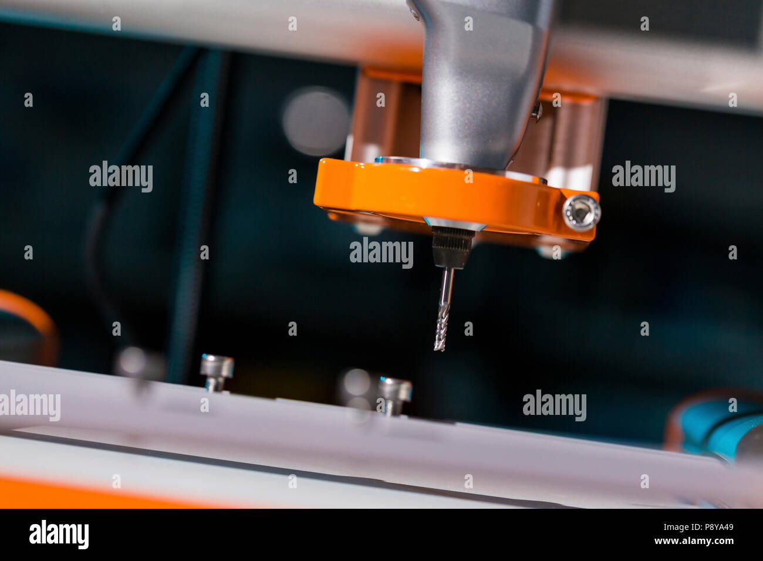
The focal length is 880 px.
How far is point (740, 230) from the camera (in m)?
0.35
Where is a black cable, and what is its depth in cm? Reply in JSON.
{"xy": [195, 210], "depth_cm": 35.5}
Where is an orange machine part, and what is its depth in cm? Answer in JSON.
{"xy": [443, 199], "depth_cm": 20.2}
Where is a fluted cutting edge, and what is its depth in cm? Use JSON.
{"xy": [442, 327], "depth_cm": 22.8}
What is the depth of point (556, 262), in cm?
35.3
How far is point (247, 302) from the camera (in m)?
0.36
